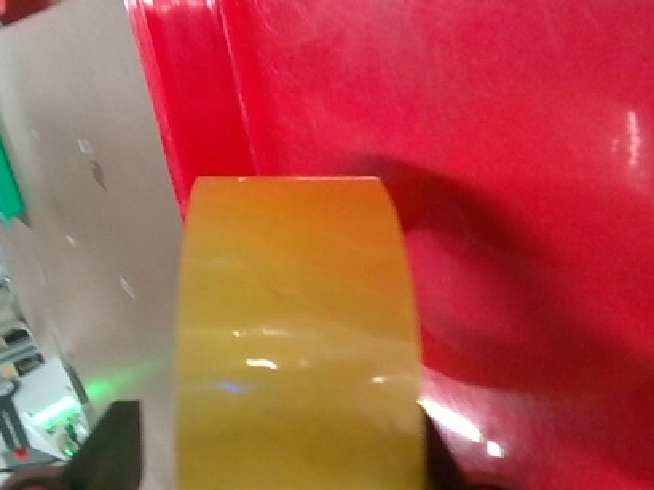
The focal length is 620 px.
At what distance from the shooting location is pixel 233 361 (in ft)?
0.41

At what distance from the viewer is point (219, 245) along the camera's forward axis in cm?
13.6

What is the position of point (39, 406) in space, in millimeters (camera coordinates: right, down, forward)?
(-532, 297, 1145)

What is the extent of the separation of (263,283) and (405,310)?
30mm

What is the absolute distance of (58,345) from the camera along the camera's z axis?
127.0 centimetres

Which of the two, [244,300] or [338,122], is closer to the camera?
[244,300]

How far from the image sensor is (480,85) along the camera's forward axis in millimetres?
147

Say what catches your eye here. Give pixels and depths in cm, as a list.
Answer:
- tape (297, 363): 12.4 cm

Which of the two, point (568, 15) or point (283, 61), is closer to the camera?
point (568, 15)

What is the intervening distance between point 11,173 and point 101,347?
35.4 cm

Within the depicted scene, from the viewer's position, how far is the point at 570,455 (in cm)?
16.9

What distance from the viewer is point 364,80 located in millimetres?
181

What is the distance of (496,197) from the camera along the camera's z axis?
0.510 feet

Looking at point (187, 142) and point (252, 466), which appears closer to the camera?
point (252, 466)

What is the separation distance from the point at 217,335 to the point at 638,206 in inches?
3.52

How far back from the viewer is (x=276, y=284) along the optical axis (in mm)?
130

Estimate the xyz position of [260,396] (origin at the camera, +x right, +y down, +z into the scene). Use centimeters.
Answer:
(-1.3, 3.0, 12.3)

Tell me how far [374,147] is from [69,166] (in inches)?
18.31
